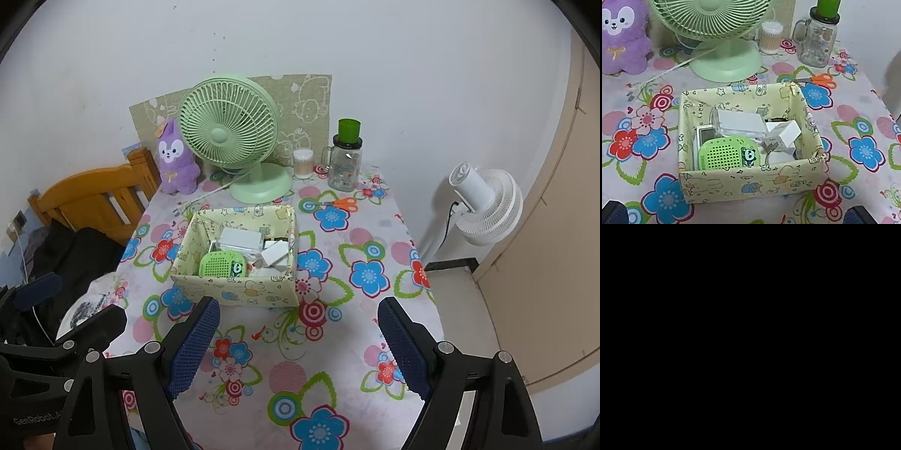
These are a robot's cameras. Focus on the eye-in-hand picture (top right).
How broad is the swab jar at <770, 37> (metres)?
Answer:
0.065 m
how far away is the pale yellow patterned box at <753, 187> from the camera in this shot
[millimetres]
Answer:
349 mm
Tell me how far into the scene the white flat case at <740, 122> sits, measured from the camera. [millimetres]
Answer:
410 mm
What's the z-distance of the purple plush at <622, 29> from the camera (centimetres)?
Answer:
50.0 cm
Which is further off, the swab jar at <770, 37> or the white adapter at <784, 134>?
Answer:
the swab jar
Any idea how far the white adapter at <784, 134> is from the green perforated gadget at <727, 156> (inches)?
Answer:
3.6 in
